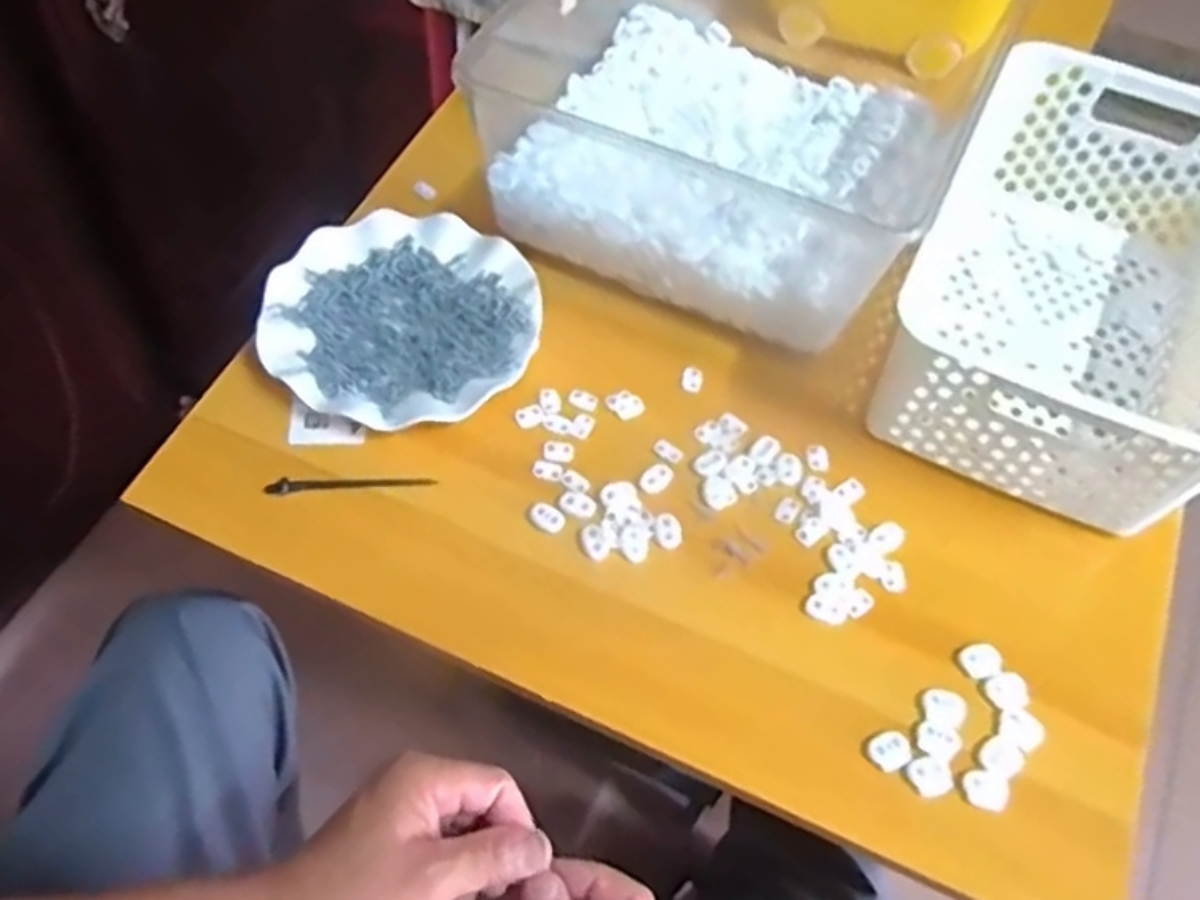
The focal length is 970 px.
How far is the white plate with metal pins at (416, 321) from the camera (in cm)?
66.4
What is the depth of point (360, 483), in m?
0.600
